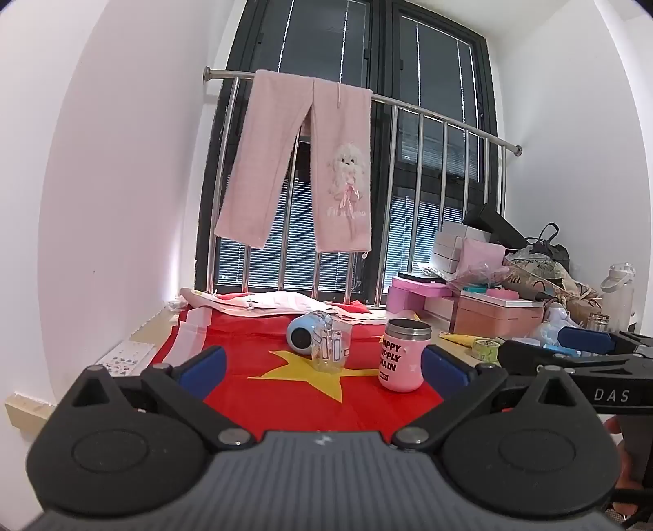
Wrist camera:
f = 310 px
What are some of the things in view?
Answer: Pink pants, metal railing, red cloth, pink jar, clear glass, boxes, window
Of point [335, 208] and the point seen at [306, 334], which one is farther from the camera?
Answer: point [335, 208]
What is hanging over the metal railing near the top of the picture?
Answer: Pink pants
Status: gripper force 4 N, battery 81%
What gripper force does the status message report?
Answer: 4 N
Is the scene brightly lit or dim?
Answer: Brightly lit
